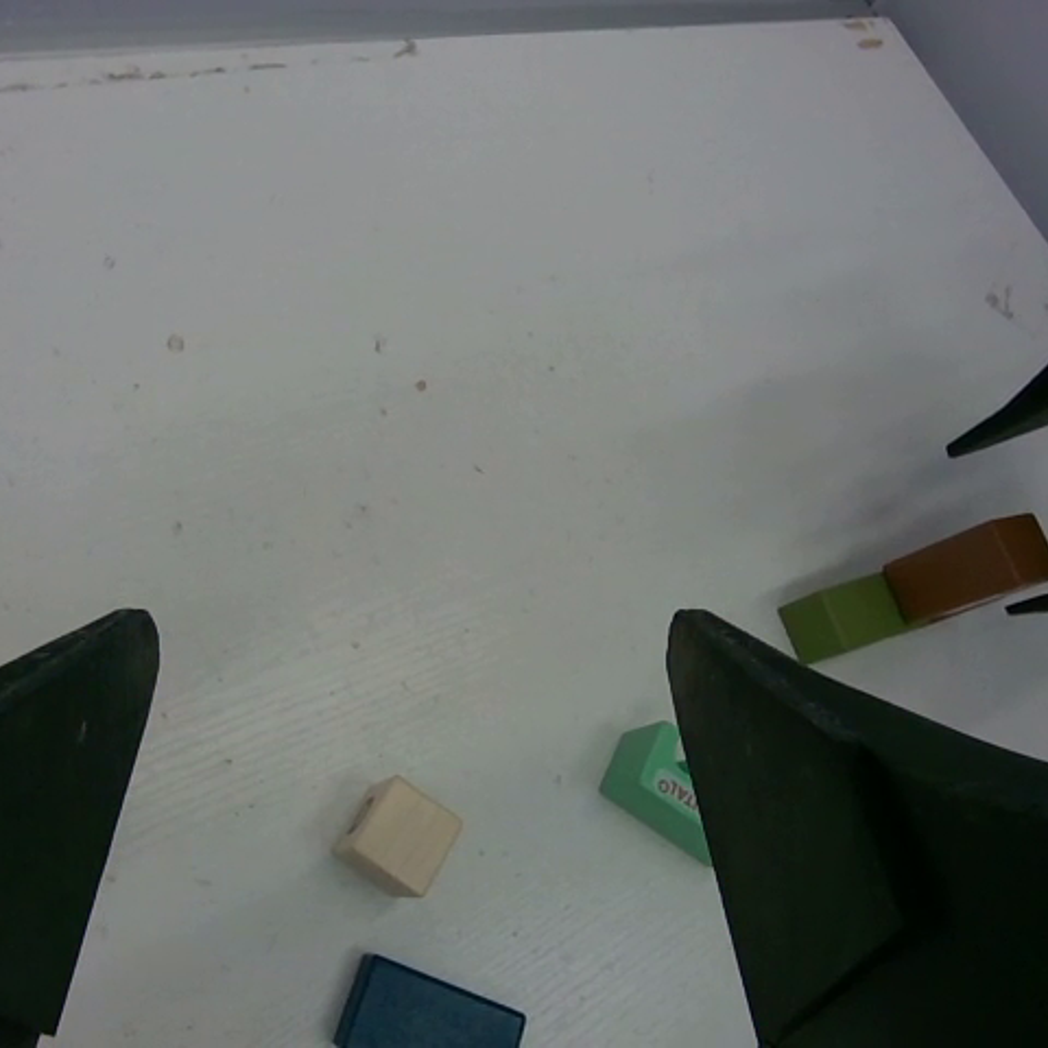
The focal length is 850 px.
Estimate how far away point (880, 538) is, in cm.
46.2
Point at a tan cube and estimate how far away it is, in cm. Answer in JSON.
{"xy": [400, 839], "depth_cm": 28.7}
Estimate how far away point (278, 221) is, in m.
0.401
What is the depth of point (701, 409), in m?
0.449
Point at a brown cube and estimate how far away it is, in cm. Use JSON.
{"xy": [996, 557], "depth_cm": 35.3}
